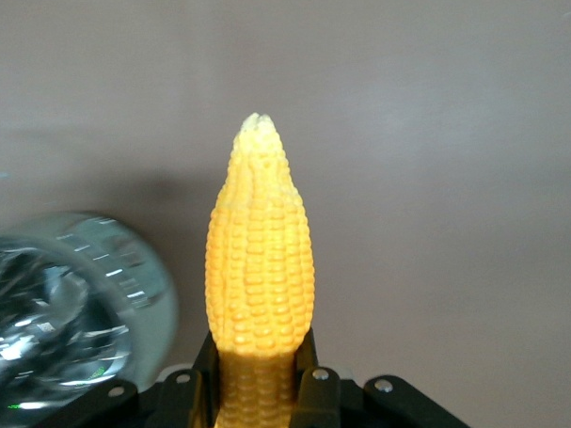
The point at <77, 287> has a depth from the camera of 0.345m.
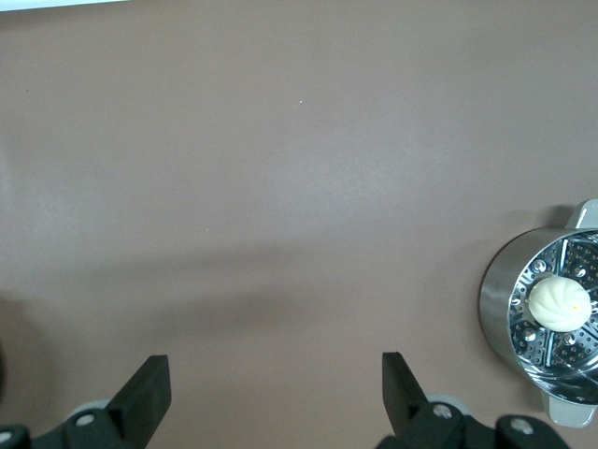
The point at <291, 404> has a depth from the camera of 0.553m.
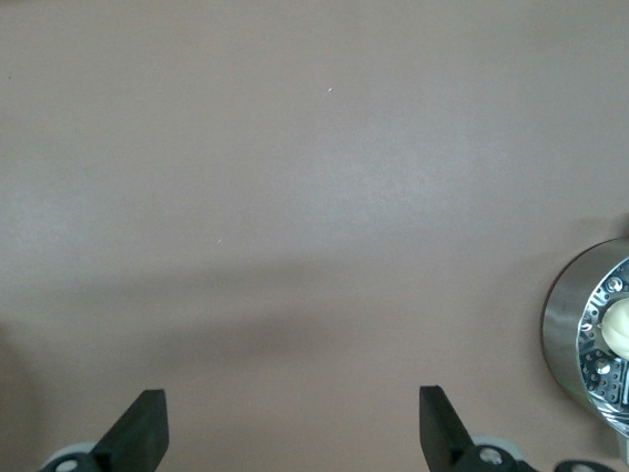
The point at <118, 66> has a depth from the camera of 0.538m.
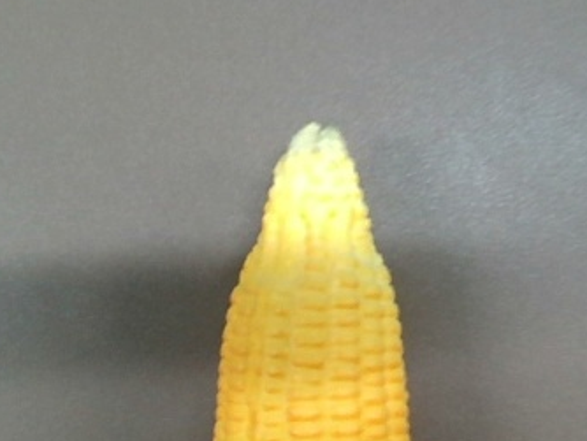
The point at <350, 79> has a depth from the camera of 0.168m.
